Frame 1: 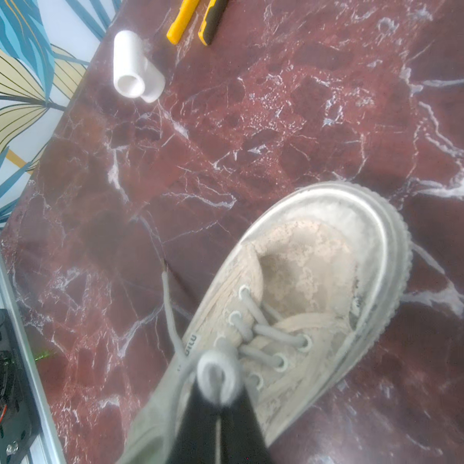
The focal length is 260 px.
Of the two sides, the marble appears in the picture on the right.
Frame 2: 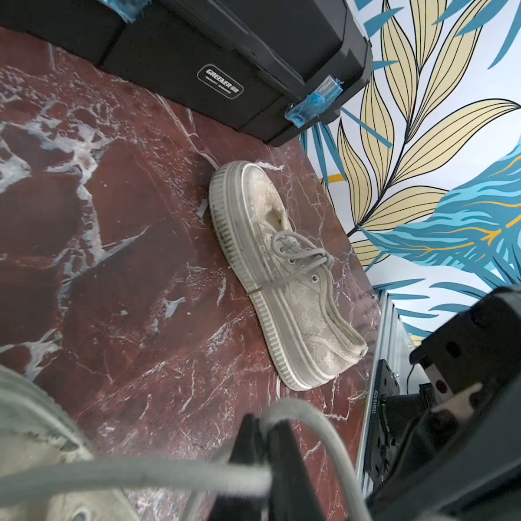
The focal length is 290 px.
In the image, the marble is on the left.
